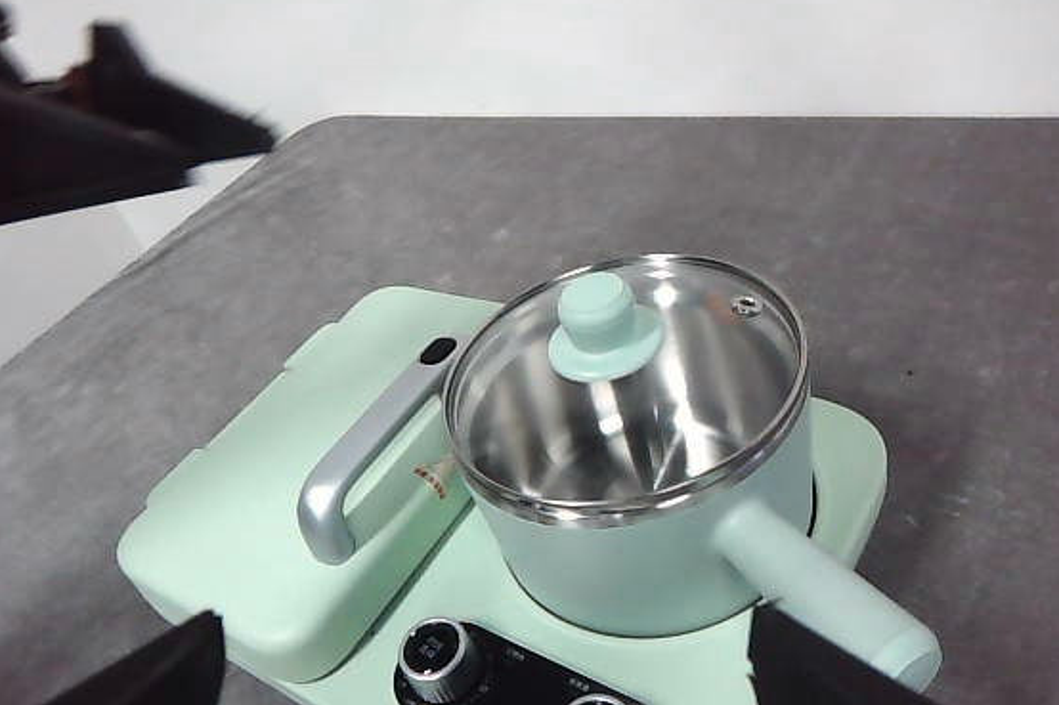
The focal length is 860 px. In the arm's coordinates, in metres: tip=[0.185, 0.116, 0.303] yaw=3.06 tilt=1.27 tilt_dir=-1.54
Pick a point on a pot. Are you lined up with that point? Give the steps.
Pot: at (626, 407)
Going straight down, the gripper lands: below the picture
Offset right in the picture ≈ 0.016 m
Offset up in the picture ≈ 0.201 m
Picture right, in the arm's axes = (cos(yaw), sin(yaw)) = (cos(3.06), sin(3.06)) = (-0.997, 0.082)
Picture up, in the arm's axes = (-sin(yaw), cos(yaw)) = (-0.082, -0.997)
Move = offset right × picture right + offset up × picture up = 0.016 × (-0.997, 0.082) + 0.201 × (-0.082, -0.997) = (-0.032, -0.199) m
New position = tip + move = (0.185, 0.116) + (-0.032, -0.199) = (0.153, -0.083) m
Length of the move = √((-0.032)² + (-0.199)²) = 0.202 m
Lined up (within 0.02 m)? 0.202 ≥ 0.02, so no
